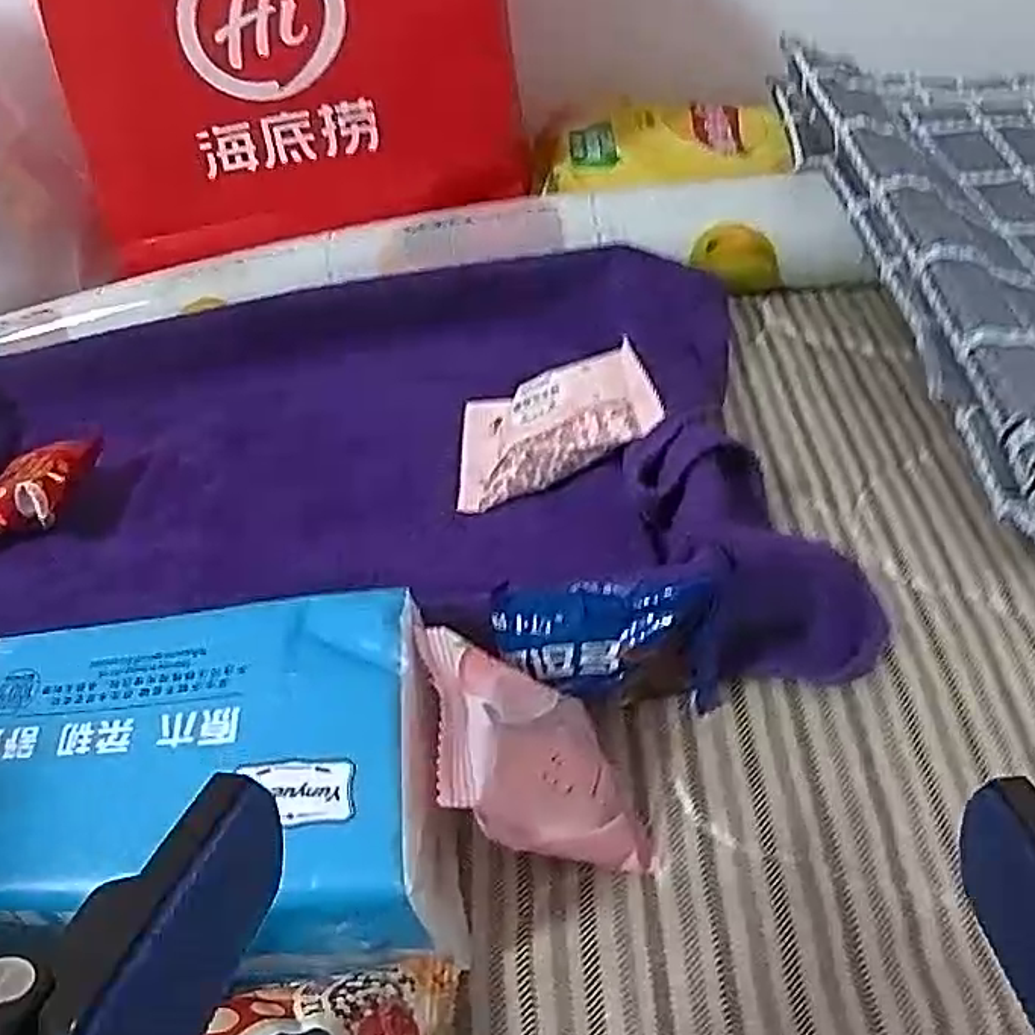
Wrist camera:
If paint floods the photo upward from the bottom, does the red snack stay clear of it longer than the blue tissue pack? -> yes
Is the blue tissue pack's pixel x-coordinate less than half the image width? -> yes
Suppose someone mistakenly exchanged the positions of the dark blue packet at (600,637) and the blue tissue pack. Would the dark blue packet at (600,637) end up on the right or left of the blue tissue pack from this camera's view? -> left
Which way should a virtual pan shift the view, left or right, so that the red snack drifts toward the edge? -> right
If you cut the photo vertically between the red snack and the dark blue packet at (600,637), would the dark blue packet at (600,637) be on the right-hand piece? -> yes
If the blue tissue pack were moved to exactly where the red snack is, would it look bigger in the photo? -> no
